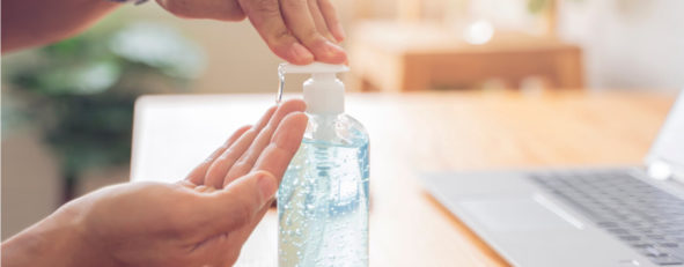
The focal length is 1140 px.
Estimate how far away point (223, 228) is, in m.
0.74
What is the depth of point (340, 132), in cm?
79.7
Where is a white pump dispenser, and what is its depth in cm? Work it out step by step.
Location: (321, 87)
Opposite edges: (291, 64), (344, 110)
Apparent size = sqrt((344 - 291)^2 + (110 - 64)^2) = 70 px
Actual size: about 4.9 cm
Distance = focal length * actual size / apparent size = 1140 * 4.9 / 70 = 79.8 cm
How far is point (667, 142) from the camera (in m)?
1.06
